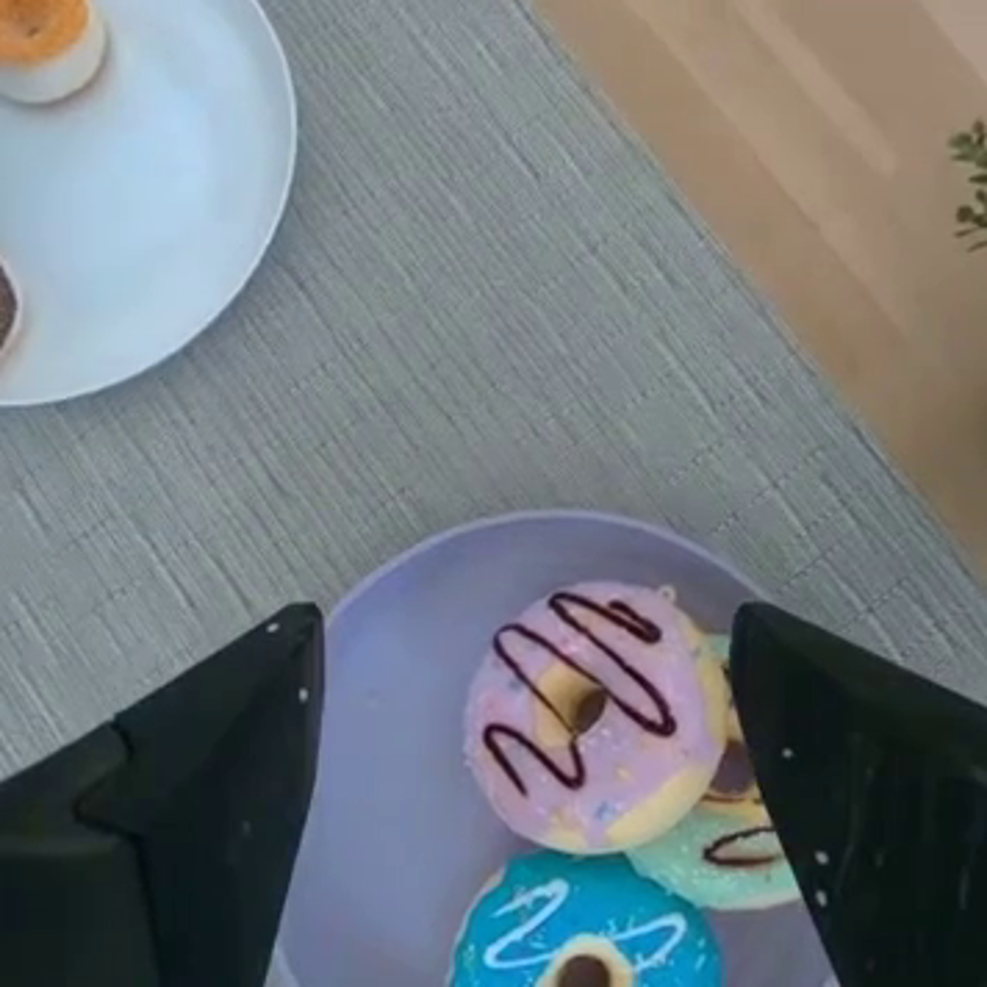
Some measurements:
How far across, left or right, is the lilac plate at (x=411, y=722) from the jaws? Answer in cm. 2.9cm left
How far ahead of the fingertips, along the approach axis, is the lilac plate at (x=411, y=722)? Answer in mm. 172mm
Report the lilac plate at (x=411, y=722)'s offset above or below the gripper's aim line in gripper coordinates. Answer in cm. 12.6cm down
